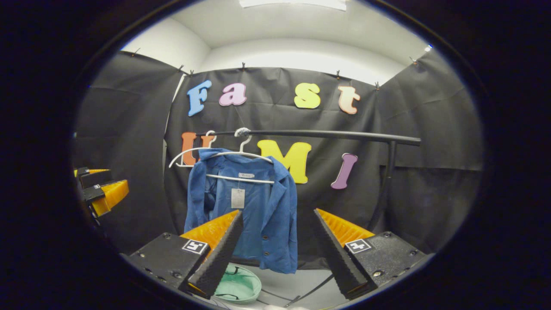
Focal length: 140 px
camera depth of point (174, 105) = 83 centimeters
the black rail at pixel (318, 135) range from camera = 29 centimeters
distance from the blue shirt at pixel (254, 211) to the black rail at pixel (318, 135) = 38 centimeters
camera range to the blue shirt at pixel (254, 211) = 48 centimeters
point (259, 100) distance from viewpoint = 88 centimeters
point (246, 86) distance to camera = 88 centimeters
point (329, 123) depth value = 89 centimeters
